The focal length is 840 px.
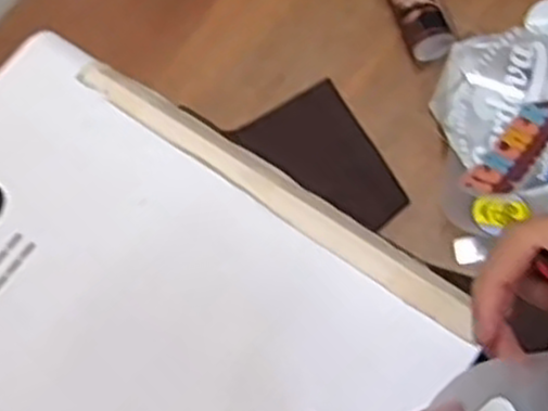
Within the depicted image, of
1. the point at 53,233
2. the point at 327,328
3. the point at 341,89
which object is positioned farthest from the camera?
the point at 341,89

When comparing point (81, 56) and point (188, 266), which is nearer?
point (188, 266)

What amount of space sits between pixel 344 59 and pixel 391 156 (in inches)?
5.22

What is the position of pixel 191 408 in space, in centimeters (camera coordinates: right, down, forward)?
(-6.1, 15.5, 67.9)

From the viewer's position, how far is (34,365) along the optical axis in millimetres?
716

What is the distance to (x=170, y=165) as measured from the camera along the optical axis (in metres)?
0.746

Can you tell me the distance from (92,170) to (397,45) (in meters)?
0.379

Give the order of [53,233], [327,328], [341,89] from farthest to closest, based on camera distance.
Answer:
[341,89] → [53,233] → [327,328]

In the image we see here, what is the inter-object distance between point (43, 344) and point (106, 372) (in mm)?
59

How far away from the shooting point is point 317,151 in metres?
0.911

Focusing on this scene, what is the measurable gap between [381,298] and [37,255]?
0.956ft

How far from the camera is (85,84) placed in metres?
0.791

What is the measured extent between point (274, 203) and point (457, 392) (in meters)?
0.423

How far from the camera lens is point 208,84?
0.953m

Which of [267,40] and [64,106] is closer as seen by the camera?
[64,106]

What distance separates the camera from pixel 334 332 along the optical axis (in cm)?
67.6

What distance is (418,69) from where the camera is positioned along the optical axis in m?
0.923

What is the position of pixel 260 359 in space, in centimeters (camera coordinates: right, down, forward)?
(-0.8, 12.0, 67.8)

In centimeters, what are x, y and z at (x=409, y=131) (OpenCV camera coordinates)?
(14.7, -8.0, 89.8)

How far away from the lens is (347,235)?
703mm

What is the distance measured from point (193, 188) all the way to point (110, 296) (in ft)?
0.361

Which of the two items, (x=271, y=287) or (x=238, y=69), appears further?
(x=238, y=69)

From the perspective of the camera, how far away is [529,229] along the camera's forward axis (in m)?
0.328
